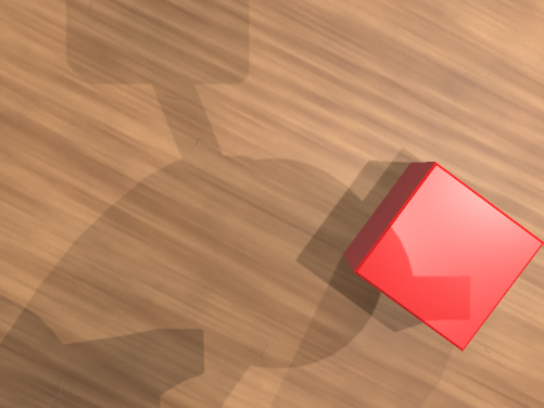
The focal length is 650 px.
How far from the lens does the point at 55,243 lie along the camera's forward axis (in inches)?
14.68

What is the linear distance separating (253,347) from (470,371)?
126mm

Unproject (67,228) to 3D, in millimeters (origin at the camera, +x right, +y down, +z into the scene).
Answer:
(-115, 14, 372)

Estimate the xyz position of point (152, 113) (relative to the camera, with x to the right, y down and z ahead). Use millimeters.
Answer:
(-67, -51, 367)

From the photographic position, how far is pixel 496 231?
0.301 m

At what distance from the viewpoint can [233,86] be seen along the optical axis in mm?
365

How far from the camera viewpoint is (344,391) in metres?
0.373

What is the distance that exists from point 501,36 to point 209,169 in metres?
0.181

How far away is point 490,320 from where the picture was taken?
0.369 metres

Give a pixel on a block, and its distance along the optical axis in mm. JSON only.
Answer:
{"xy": [441, 252], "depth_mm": 303}

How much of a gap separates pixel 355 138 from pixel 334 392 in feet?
0.479

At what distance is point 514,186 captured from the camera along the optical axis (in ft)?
1.193

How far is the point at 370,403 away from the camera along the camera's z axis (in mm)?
373

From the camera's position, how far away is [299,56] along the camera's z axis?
0.363 meters
